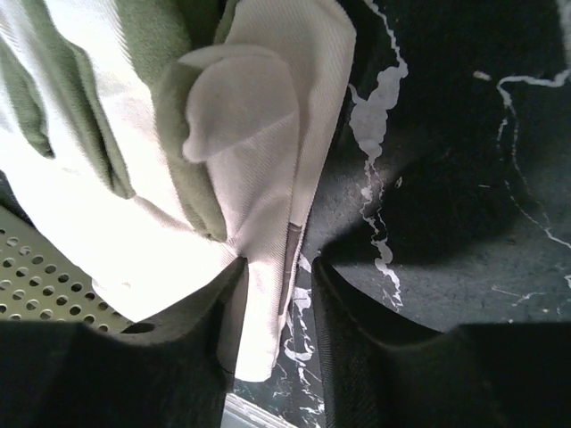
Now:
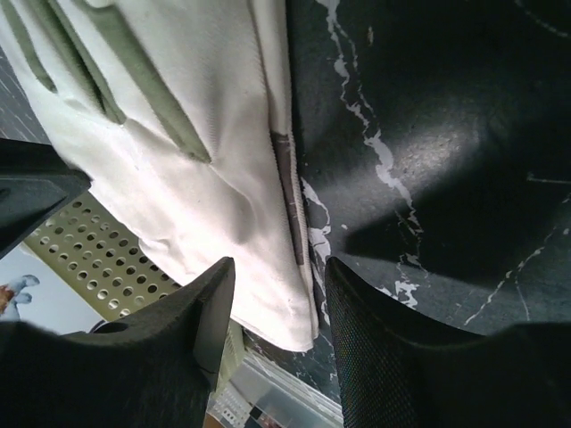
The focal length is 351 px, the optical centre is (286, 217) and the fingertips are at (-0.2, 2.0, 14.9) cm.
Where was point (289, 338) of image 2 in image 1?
[252, 371]
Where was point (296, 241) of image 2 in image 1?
[283, 298]
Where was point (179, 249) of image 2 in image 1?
[143, 292]
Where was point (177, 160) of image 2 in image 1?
[186, 235]
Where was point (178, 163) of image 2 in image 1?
[187, 238]
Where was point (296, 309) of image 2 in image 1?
[264, 347]
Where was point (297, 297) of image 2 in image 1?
[268, 337]
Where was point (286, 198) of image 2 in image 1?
[285, 268]
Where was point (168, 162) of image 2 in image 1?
[173, 235]
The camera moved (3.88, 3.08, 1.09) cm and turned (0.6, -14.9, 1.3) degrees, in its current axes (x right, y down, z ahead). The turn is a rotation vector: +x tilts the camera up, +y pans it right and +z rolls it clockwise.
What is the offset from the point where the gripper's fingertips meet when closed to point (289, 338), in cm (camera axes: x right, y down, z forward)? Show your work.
Match in image 1: (252, 371)
Lens distortion: small
Corrected for the turn = (252, 371) rotated by (-0.6, 14.9, -1.3) degrees = (348, 377)
Shift in x = 348 − 289 = 59 px
Pixels from centre = 348 − 286 = 62 px
Depth = (focal length × move right − pixels from centre × move ahead) / shift = (351 × 3.88 − 62 × 1.09) / 59 = (1361.88 − 67.58) / 59 = 1294.3 / 59 = 21.9 cm
Right of the camera = (x − centre x) × depth / focal length = (289 − 286) × 21.9 / 351 = 0.2 cm
Down from the camera = (y − centre y) × depth / focal length = (338 − 217) × 21.9 / 351 = 7.5 cm
From the fingertips = (right, down, depth) − fingertips = (0.2, 7.5, 21.9) − (-0.2, 2.0, 14.9) = (0.4, 5.5, 7.0) cm
Is that point where the fingertips would close? no
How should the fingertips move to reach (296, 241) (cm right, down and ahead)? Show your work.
Match in image 1: (283, 298)
Lens distortion: small
Corrected for the turn = (283, 298) rotated by (-0.6, 14.9, -1.3) degrees = (378, 304)
Shift in x = 378 − 296 = 82 px
Pixels from centre = 378 − 286 = 92 px
Depth = (focal length × move right − pixels from centre × move ahead) / shift = (351 × 3.88 − 92 × 1.09) / 82 = (1361.88 − 100.28) / 82 = 1261.6 / 82 = 15.4 cm
Right of the camera = (x − centre x) × depth / focal length = (296 − 286) × 15.4 / 351 = 0.4 cm
Down from the camera = (y − centre y) × depth / focal length = (241 − 217) × 15.4 / 351 = 1.1 cm
From the fingertips = (right, down, depth) − fingertips = (0.4, 1.1, 15.4) − (-0.2, 2.0, 14.9) = (0.6, -0.9, 0.5) cm
Is that point where the fingertips would close? maybe
